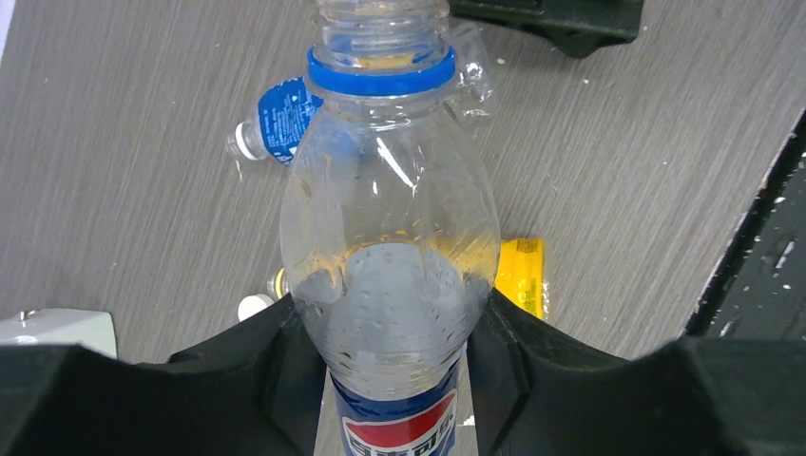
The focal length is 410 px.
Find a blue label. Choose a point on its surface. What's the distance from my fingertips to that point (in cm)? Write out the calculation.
Where the fingertips would meet: pixel (394, 279), depth ~ 14.9 cm
Blue label: pixel (390, 427), depth ~ 11.4 cm
Forward = object depth - fingertip depth = 11.4 - 14.9 = -3.5 cm
Right of the fingertips ~ 0.0 cm
Down from the fingertips ~ 3.7 cm
Straight-line distance = sqrt(forward**2 + right**2 + down**2) = sqrt((-3.5)**2 + 0.0**2 + 3.7**2) = 5.1 cm
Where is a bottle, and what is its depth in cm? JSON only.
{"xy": [387, 199], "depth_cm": 8.2}
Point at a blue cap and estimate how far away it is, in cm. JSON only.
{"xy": [418, 81], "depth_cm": 7.5}
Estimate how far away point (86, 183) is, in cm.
42.1
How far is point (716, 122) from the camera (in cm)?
26.9
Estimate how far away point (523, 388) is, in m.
0.069
